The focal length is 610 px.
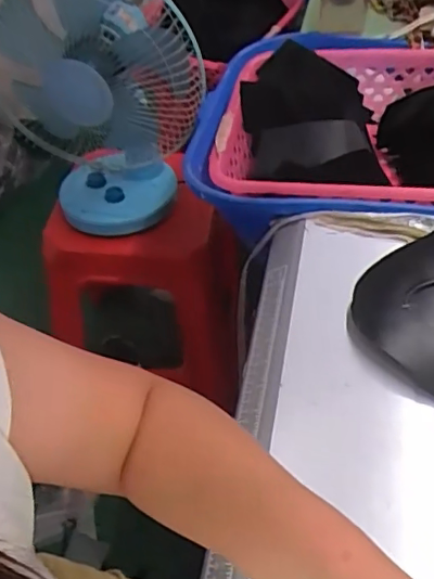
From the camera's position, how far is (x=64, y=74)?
0.84 m

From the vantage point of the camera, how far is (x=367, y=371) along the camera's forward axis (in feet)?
1.76

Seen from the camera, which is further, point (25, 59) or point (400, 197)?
point (25, 59)

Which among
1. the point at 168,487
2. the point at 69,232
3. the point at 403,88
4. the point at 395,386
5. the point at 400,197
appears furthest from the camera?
the point at 69,232

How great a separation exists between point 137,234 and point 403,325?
625 millimetres

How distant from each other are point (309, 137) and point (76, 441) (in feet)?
1.79

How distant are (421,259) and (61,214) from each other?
2.220 feet

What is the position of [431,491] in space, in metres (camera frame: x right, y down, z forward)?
(0.166, 0.156, 0.472)

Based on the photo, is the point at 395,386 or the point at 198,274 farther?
the point at 198,274

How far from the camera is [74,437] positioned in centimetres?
37.7

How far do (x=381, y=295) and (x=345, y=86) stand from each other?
1.338 feet

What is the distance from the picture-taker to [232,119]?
0.80m

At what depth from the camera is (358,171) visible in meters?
0.74

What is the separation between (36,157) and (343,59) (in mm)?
1234

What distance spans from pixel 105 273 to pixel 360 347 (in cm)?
64.6

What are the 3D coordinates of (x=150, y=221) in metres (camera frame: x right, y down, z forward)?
(-0.118, -0.120, 1.086)

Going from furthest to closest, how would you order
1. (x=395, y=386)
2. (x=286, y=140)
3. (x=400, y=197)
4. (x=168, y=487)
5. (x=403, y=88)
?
(x=403, y=88) > (x=286, y=140) > (x=400, y=197) > (x=395, y=386) > (x=168, y=487)

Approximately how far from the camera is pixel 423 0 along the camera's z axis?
1.04 m

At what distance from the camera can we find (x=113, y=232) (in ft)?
3.48

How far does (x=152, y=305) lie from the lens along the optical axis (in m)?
1.74

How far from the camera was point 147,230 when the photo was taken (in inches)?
42.66

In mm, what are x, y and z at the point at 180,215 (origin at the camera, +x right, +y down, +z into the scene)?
(-65, -133, 1099)

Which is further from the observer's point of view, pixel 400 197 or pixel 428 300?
pixel 400 197
